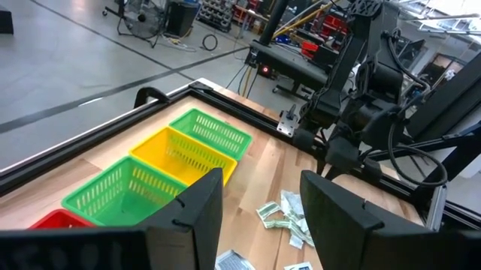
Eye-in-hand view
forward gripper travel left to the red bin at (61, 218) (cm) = 11
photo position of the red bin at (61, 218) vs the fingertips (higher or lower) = lower
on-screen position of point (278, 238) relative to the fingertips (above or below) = below
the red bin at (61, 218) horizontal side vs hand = left
